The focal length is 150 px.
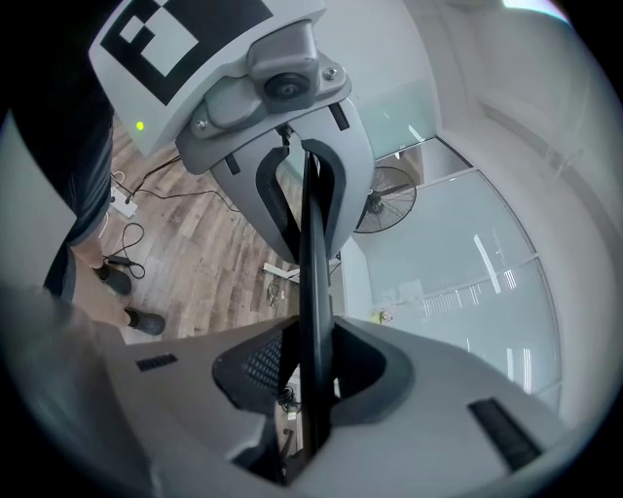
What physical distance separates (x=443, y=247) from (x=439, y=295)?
380mm

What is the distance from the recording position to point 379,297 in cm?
111.4

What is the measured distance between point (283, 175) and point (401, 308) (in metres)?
2.036

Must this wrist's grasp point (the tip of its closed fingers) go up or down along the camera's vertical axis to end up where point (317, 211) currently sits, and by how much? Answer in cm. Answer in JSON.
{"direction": "up", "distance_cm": 8.1}

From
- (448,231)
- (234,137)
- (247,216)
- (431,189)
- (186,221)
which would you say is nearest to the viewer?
(234,137)

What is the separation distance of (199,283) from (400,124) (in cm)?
254.8

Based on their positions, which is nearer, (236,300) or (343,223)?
(343,223)

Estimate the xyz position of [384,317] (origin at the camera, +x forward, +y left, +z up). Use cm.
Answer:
(80.4, -43.3, -43.1)

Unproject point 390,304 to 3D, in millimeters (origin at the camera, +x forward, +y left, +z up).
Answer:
(1037, -599, -452)

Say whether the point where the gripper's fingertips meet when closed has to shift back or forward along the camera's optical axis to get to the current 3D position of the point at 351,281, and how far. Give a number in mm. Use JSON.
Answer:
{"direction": "forward", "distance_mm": 752}

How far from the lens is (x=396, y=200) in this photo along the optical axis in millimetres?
1317

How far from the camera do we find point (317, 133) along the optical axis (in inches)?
2.59

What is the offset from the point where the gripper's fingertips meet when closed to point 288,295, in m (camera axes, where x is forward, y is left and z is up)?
(1.257, 0.242, -0.406)

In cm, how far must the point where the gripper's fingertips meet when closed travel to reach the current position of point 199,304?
96.6

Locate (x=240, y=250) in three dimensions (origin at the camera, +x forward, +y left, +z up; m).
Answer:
(1.078, 0.575, -0.023)

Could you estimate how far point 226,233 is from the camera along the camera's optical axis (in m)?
1.007

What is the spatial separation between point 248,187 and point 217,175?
2.1 centimetres

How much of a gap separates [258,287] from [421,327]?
1272 mm

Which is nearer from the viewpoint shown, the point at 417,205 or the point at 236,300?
the point at 236,300

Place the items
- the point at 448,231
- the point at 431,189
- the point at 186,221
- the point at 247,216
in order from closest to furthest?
1. the point at 247,216
2. the point at 186,221
3. the point at 448,231
4. the point at 431,189

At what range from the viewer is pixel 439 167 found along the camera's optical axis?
1244 mm

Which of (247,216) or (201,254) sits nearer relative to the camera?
(247,216)

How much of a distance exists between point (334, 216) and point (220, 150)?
0.254ft

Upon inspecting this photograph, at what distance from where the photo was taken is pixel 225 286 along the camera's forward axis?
89.7cm

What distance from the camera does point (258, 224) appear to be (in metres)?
0.092

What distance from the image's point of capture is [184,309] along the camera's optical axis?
2.103 feet

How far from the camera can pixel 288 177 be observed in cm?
196.0
